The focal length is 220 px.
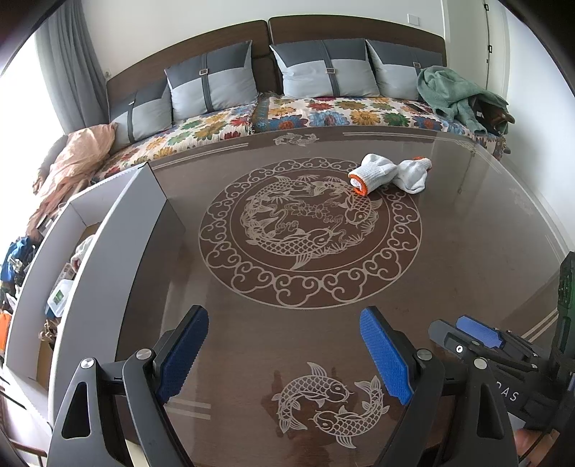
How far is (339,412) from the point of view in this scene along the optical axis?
170mm

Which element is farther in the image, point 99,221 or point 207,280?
point 99,221

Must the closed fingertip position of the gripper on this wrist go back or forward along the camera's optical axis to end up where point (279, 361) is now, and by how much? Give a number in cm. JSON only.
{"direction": "forward", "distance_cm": 8.4}

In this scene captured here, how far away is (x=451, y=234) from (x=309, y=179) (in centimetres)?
27.3

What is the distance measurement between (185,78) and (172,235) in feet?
4.047

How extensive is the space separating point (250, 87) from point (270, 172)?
39.63 inches

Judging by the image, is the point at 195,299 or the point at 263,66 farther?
the point at 263,66

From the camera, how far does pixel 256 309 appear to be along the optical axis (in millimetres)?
256

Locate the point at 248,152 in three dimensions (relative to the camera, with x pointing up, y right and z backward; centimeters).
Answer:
(24.0, -8.0, -50.5)

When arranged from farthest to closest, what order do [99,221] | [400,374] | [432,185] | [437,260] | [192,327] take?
1. [99,221]
2. [432,185]
3. [437,260]
4. [192,327]
5. [400,374]

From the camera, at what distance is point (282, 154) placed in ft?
1.556

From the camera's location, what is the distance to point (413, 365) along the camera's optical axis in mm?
66

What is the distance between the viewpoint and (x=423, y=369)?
62 millimetres

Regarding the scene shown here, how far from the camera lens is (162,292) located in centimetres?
28.7

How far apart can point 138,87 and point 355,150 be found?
155.8 centimetres

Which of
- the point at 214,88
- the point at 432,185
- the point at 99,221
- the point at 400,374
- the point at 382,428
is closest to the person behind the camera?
the point at 400,374

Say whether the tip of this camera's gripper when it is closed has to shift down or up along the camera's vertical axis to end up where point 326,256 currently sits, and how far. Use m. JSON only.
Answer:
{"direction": "up", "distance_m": 0.026}

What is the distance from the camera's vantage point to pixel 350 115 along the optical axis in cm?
77.9

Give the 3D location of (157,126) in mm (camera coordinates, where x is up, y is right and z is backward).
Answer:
(761, -767, -1061)

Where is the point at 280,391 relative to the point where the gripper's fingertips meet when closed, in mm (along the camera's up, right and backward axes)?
(-109, 0, -63)

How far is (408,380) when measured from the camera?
0.200 feet

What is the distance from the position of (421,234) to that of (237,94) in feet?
4.041

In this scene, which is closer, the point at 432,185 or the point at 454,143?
the point at 432,185

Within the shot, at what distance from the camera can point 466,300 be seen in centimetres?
21.1

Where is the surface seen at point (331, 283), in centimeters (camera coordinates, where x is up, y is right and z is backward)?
(-4.1, 6.0, -26.3)

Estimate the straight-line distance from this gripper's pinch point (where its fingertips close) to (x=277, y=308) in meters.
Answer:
0.127

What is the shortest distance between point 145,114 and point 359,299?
1.525m
